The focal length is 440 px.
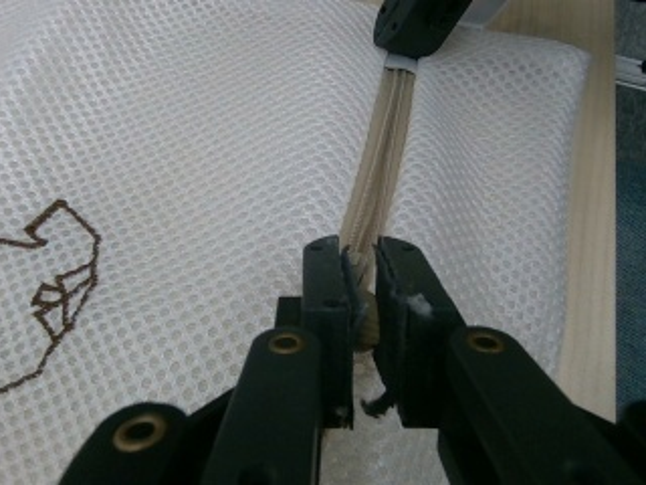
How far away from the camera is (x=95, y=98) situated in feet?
0.538

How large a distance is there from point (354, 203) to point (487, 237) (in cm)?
4.7

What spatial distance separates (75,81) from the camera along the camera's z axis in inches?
6.45

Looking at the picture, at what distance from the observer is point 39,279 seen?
11.8 centimetres

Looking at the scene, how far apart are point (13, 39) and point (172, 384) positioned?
0.502 feet

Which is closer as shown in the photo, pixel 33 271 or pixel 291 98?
pixel 33 271

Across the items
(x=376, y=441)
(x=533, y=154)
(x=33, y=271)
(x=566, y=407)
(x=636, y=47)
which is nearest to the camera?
(x=566, y=407)

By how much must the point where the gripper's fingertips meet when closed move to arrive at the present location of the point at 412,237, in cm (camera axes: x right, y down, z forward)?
(1.7, -0.9, 1.9)

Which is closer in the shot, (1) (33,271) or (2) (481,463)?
(2) (481,463)

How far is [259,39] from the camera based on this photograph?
183 millimetres

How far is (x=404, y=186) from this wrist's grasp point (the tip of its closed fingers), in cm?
4.3

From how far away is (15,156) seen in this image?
0.479 ft

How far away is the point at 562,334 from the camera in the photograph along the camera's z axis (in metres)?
0.139

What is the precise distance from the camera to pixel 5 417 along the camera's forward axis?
96mm

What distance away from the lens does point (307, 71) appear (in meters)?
0.176

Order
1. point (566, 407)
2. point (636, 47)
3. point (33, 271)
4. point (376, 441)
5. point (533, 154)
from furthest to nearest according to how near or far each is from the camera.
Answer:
1. point (636, 47)
2. point (533, 154)
3. point (33, 271)
4. point (376, 441)
5. point (566, 407)

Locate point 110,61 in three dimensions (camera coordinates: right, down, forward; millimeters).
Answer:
(-83, -71, 170)

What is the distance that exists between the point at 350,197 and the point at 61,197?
9.2cm

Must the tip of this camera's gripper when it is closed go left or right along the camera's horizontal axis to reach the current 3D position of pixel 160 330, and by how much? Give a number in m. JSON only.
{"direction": "left", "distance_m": 0.051}

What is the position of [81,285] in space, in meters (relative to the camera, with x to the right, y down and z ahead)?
(-0.066, 0.012, 0.119)

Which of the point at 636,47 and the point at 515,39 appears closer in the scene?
the point at 515,39

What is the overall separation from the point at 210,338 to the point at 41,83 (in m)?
0.121

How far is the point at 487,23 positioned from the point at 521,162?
0.065m

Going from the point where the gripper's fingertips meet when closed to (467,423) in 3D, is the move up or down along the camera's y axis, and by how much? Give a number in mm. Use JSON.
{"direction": "down", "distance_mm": 19}

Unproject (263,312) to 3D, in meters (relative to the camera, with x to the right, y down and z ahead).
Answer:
(-0.016, 0.019, 0.118)

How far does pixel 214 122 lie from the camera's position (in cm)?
16.6

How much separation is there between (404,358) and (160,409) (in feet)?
0.131
